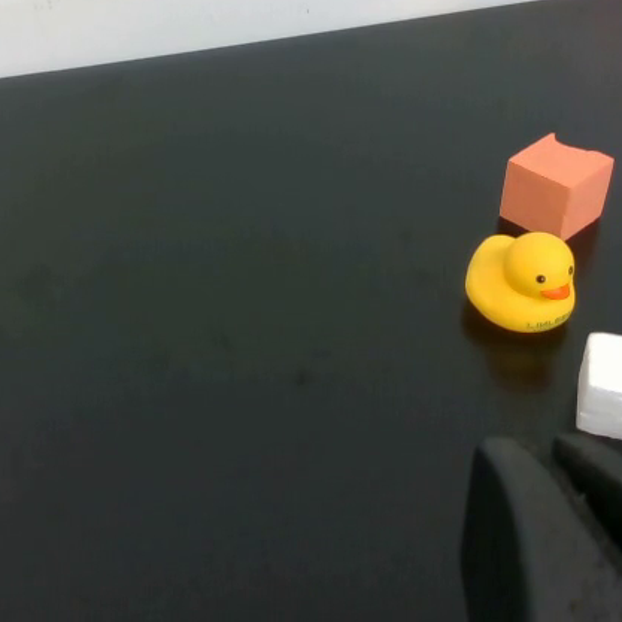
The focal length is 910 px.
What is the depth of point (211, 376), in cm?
42.1
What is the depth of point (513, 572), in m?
0.096
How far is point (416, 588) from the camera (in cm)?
33.4
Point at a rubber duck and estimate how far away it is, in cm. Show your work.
Location: (519, 282)
Endpoints: (466, 282), (573, 282)
Size in the image = 573 - 466 = 107 px
True size ≈ 4.8 cm
Distance from the camera = focal length × true size / size in the image = 910 × 4.8 / 107 = 40.8 cm
